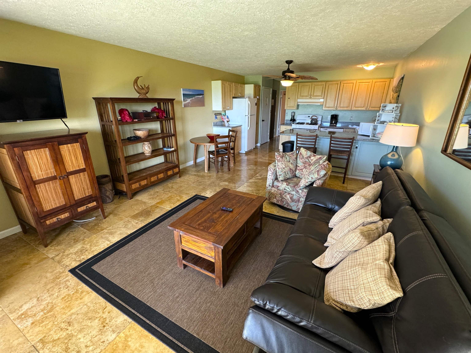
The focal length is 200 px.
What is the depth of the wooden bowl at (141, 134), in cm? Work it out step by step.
Edges: (133, 133), (149, 133)
Actual span ≈ 26.6 cm
Span in the image = 149 − 133 = 16 px
Distance from the camera = focal length × actual span / span in the image = 200 × 26.6 / 16 = 332.5 cm
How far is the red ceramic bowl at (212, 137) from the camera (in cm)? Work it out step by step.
Edges: (206, 135), (220, 135)
Actual span ≈ 32.3 cm
Span in the image = 220 − 206 = 14 px
Distance from the camera = focal length × actual span / span in the image = 200 × 32.3 / 14 = 461.4 cm
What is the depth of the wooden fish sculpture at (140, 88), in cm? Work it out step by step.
Edges: (137, 76), (147, 97)
Actual span ≈ 39.9 cm
Span in the image = √((147 − 137)² + (97 − 76)²) = 23 px
Distance from the camera = focal length × actual span / span in the image = 200 × 39.9 / 23 = 347.0 cm
